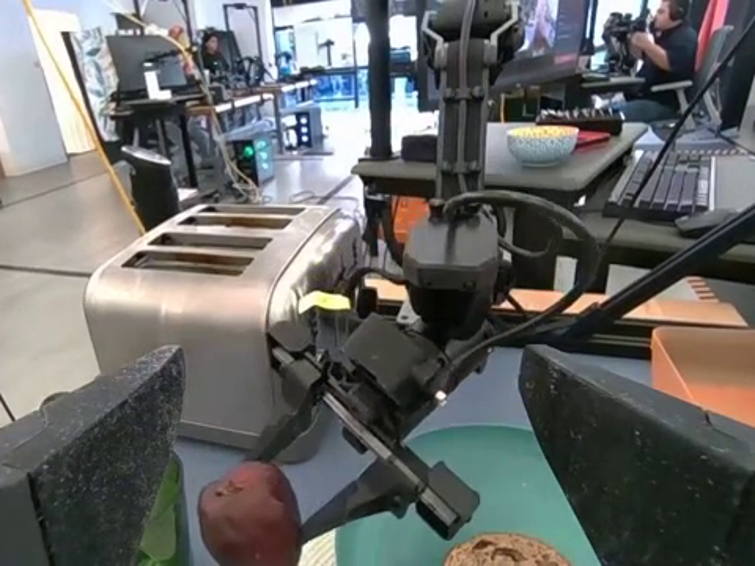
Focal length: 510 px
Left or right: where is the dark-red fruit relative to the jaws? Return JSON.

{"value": "left"}

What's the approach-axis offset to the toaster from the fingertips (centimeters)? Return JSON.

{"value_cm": 36.6}

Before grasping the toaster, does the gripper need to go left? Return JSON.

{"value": true}

